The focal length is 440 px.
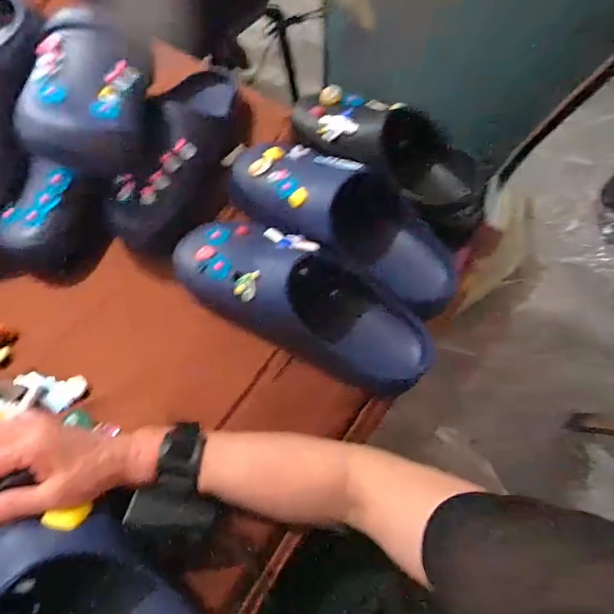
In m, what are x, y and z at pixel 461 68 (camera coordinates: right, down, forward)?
(0.165, -0.255, 0.470)

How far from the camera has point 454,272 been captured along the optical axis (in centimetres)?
48.4

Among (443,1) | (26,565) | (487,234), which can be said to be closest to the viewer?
(26,565)

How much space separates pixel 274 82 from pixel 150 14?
30.5cm

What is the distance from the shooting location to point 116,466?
0.368 m

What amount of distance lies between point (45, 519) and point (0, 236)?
1.001 feet

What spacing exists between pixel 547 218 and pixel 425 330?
87.9cm

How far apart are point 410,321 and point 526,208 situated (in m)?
0.821

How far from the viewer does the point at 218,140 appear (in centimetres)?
59.1

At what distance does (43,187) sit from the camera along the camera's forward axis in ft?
1.602

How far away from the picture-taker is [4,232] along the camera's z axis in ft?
1.557

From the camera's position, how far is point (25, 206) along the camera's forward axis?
0.482m

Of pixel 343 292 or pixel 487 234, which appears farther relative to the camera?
pixel 487 234

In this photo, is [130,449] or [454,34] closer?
[130,449]

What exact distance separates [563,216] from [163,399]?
1.071 meters

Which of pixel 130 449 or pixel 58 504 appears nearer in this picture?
pixel 58 504

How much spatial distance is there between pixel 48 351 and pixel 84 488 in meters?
0.195

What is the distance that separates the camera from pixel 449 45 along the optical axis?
0.470m

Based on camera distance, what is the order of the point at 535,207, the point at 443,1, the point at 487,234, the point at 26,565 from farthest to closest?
the point at 535,207 > the point at 487,234 > the point at 443,1 > the point at 26,565

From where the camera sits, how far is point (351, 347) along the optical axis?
472 millimetres

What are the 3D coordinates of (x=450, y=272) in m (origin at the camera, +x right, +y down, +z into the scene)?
(0.156, -0.037, 0.480)

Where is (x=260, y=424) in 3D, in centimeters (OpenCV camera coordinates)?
(-4.7, 11.9, 44.4)

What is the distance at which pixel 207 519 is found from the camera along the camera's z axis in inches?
14.98
